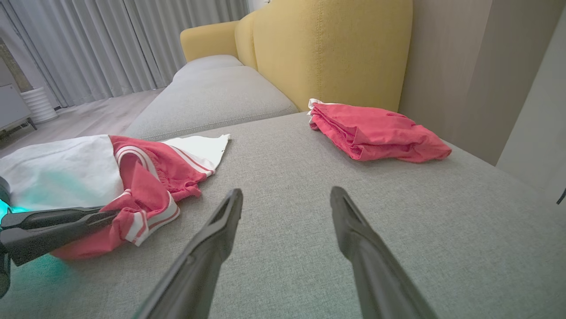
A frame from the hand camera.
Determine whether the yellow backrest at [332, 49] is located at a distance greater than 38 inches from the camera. No.
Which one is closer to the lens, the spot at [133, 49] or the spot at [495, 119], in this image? spot at [495, 119]
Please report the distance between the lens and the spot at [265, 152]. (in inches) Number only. 13.0
